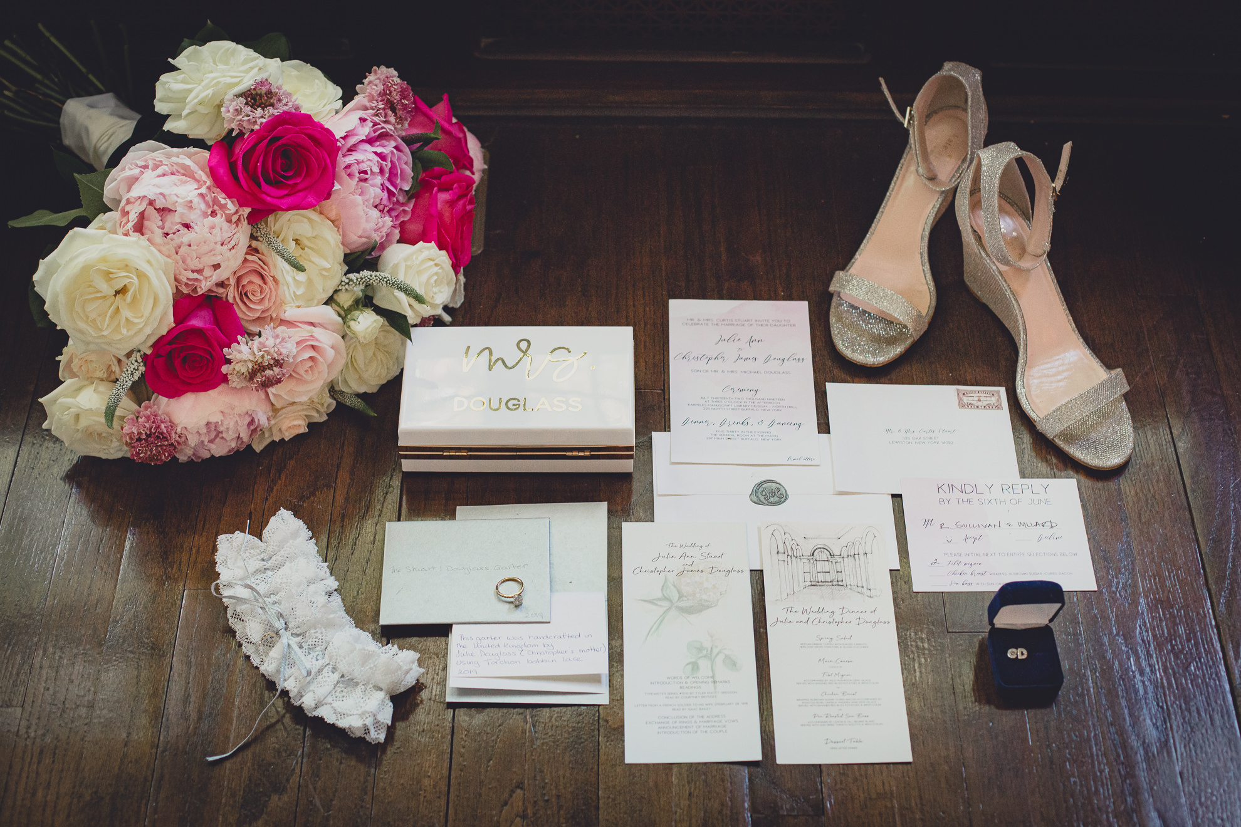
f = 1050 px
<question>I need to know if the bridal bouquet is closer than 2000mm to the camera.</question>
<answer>yes</answer>
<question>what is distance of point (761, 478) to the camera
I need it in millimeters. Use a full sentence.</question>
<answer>The estimated depth of point (761, 478) from the camera is 760mm.</answer>
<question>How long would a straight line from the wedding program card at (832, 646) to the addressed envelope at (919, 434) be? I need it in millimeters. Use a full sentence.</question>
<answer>Measured point to point, the wedding program card at (832, 646) and the addressed envelope at (919, 434) are 174mm apart.</answer>
